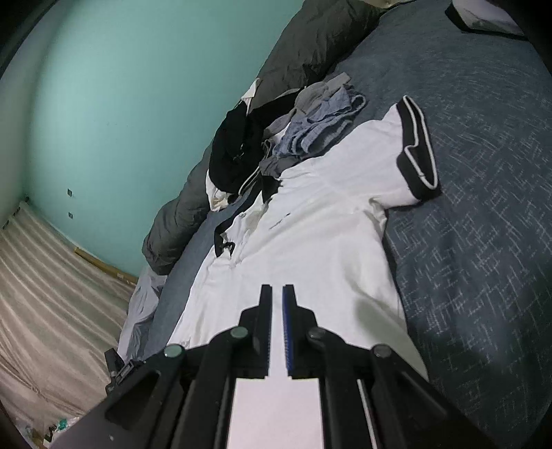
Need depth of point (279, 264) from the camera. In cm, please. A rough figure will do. It's about 28 centimeters away.
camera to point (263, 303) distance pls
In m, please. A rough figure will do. Roughly 0.10 meters from the viewpoint.
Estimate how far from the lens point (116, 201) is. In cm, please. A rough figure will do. I'd say 133 centimeters.
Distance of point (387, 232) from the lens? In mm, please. Looks like 179 millimeters.
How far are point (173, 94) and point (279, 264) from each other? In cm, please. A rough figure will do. Estimated: 122 centimeters.
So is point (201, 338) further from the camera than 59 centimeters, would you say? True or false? False
